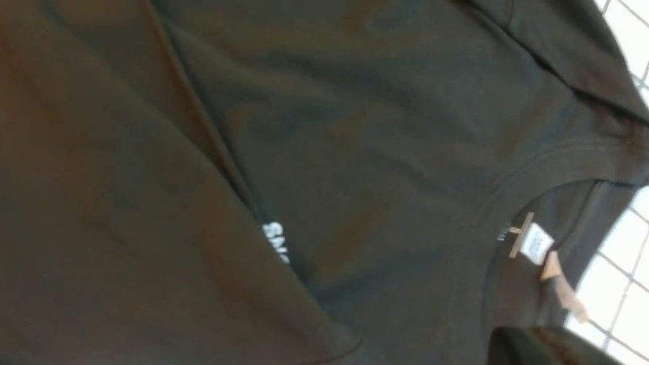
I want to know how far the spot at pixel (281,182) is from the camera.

Approx. 33.3 centimetres

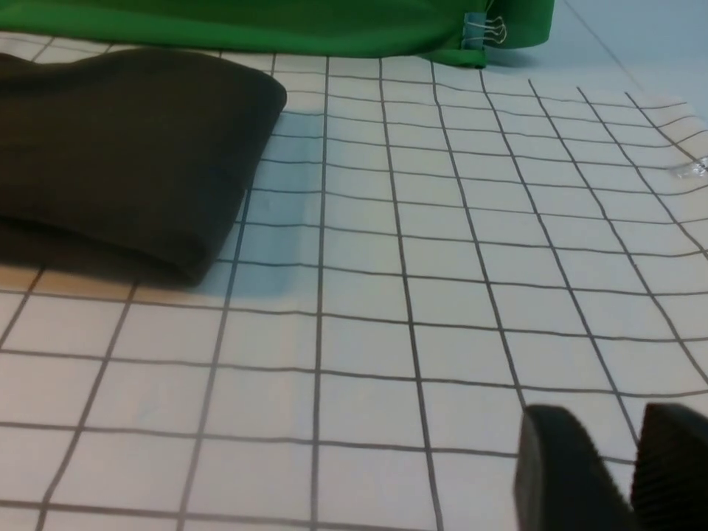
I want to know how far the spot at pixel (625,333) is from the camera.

Approx. 35.6 centimetres

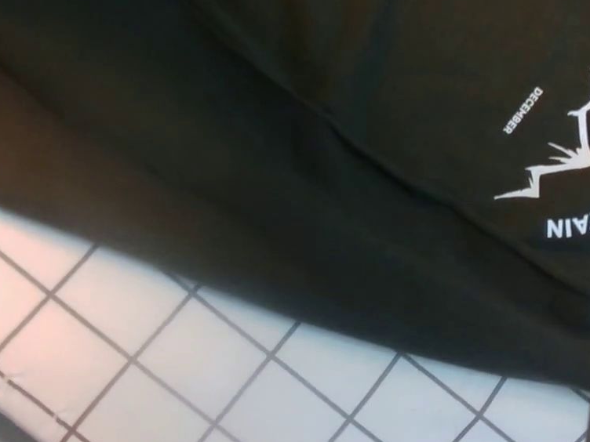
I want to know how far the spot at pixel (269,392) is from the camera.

Approx. 33.6 centimetres

